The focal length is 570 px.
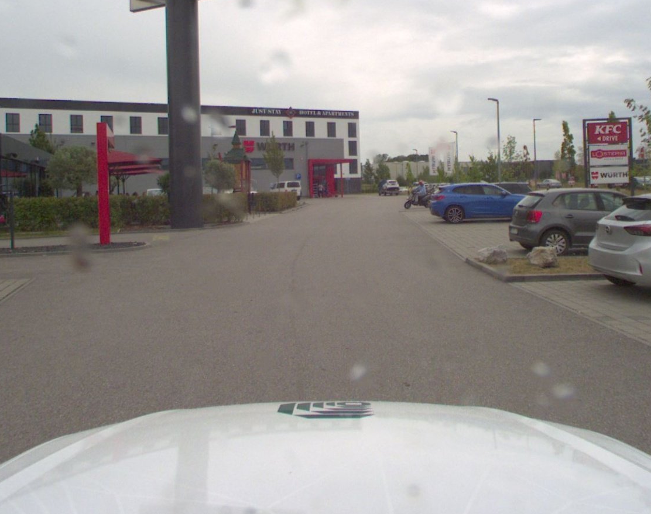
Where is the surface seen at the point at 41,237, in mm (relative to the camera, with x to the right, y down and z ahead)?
(-9162, -638, 18195)

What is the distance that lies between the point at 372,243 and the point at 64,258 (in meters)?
7.61

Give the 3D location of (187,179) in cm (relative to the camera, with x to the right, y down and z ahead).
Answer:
(-510, -287, 2067)

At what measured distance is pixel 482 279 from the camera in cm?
941

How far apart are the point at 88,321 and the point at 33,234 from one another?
14.1 meters

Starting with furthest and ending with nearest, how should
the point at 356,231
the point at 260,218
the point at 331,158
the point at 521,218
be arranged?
the point at 331,158 → the point at 260,218 → the point at 356,231 → the point at 521,218

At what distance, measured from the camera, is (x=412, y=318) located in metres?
6.78

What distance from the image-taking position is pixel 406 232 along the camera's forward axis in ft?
60.3

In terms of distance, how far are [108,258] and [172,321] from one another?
6920 millimetres

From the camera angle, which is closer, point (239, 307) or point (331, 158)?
point (239, 307)

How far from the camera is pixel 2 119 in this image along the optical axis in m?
74.8

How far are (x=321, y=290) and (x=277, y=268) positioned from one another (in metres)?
2.53

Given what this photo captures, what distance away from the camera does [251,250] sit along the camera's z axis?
13986 mm

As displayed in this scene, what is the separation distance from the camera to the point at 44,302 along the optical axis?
26.2ft

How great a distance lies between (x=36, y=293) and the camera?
886cm

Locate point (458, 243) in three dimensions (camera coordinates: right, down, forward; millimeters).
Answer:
(3479, -390, 15014)

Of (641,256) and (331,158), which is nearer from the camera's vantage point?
(641,256)

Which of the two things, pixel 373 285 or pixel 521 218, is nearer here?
pixel 373 285

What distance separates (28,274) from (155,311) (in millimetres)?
4687

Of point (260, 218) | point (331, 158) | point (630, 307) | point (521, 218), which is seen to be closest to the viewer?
point (630, 307)

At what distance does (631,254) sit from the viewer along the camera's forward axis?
740 centimetres

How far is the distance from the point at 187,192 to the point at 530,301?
614 inches

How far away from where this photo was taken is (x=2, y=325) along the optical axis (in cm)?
672
